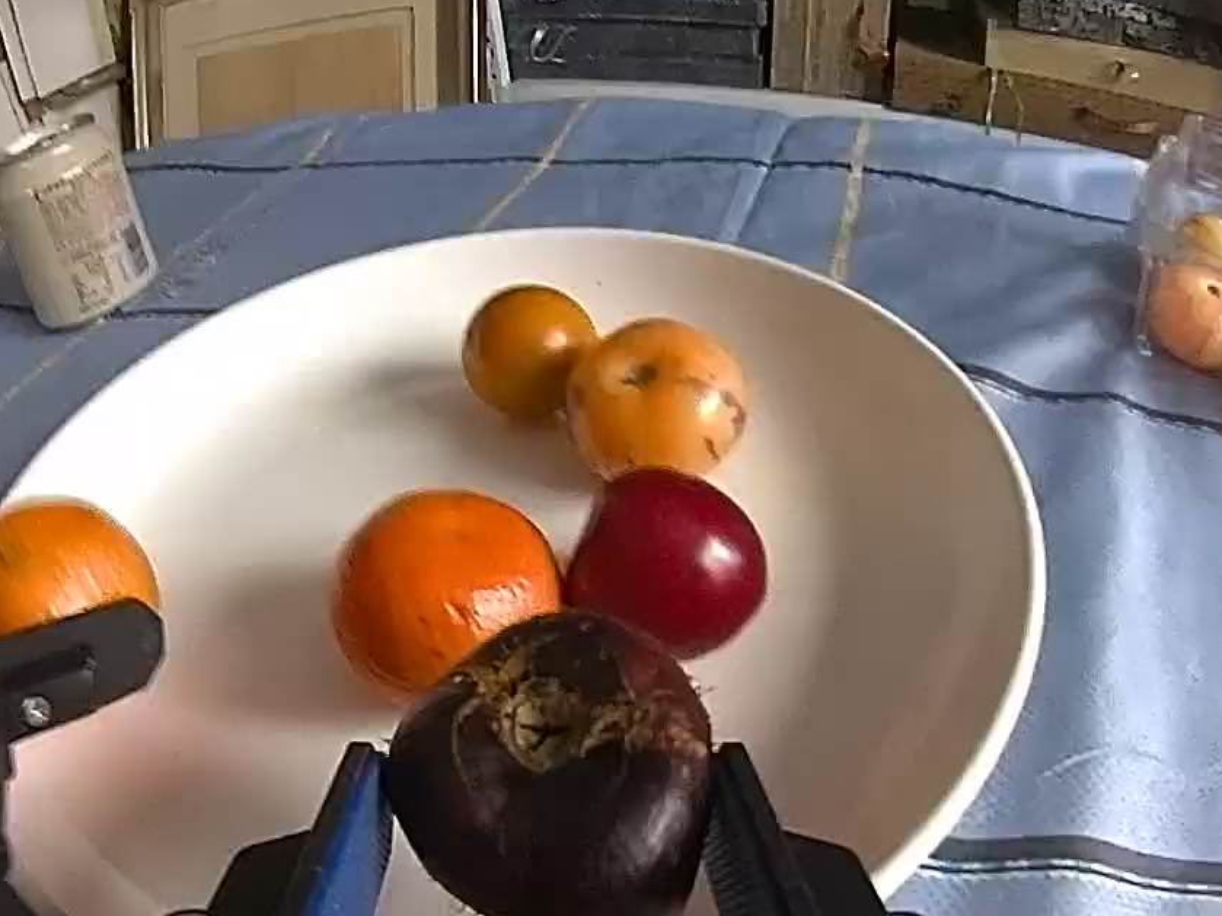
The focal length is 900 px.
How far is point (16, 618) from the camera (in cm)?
15.1
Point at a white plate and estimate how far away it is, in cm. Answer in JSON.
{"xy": [874, 689], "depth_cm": 17.0}
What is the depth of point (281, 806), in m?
0.175
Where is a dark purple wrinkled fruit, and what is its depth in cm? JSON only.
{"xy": [551, 774], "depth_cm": 10.8}
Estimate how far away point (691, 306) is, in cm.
27.1
